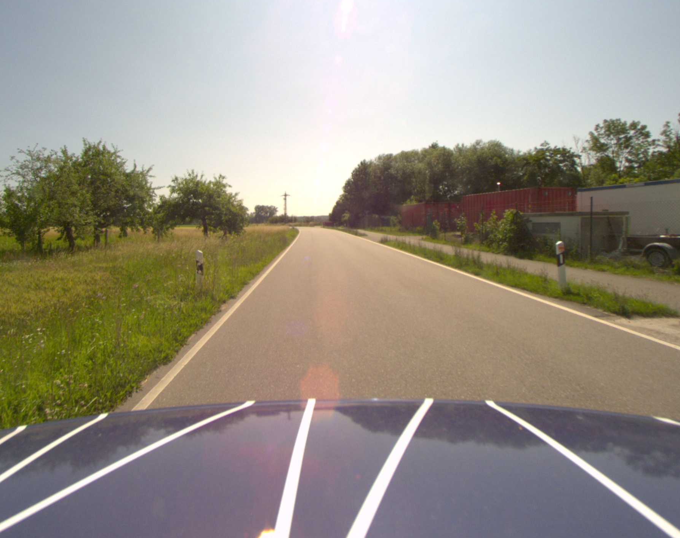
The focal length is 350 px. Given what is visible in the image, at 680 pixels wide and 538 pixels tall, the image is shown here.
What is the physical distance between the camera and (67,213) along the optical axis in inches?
647

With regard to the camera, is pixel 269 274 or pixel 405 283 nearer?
pixel 405 283

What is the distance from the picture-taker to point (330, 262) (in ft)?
48.0

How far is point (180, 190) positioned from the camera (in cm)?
2466

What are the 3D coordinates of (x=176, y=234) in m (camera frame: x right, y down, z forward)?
(-13.51, -2.81, 27.34)

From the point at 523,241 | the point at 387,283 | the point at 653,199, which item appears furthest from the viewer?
the point at 653,199

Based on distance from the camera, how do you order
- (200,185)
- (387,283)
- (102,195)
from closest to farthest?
(387,283), (102,195), (200,185)

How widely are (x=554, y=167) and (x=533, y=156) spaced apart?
10.7 ft

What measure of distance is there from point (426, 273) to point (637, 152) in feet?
193

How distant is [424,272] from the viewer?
11.3 meters

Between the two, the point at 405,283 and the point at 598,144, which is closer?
the point at 405,283

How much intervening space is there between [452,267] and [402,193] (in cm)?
5695

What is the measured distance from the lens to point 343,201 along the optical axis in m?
67.0

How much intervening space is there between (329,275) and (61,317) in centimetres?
714

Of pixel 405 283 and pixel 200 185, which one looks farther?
pixel 200 185

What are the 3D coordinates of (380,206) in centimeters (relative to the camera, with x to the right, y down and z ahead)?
(766, -1251, 6805)

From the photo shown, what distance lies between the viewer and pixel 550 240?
12.8m

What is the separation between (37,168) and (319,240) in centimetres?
1935

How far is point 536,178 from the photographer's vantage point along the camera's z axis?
53009mm

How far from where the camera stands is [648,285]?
28.6 feet

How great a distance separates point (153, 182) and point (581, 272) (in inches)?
1017

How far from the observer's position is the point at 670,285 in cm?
851

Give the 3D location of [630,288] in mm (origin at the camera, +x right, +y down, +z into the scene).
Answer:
(6562, 384, 8603)
